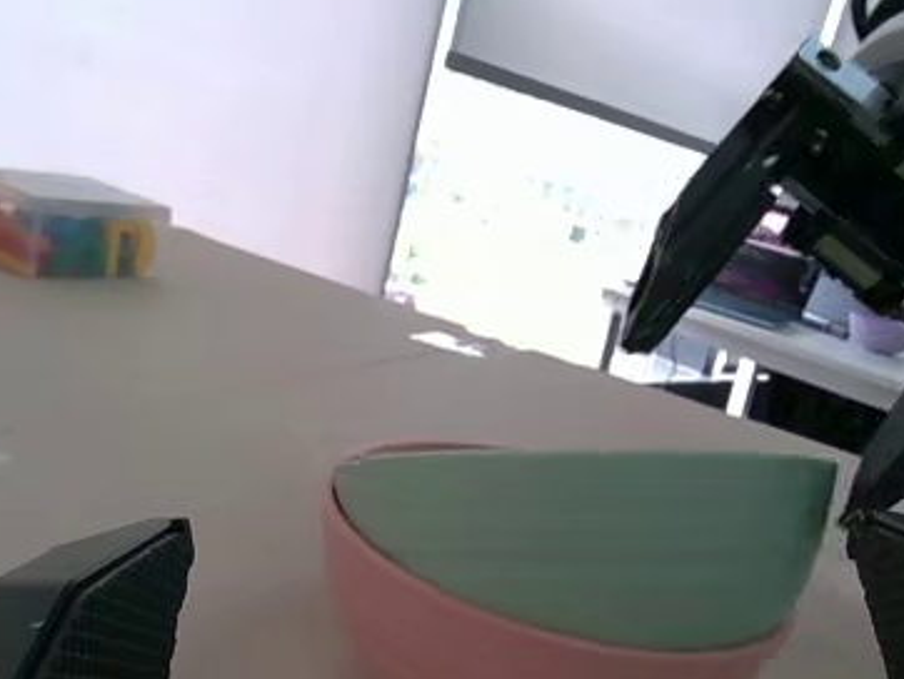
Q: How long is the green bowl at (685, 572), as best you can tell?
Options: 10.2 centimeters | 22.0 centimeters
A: 10.2 centimeters
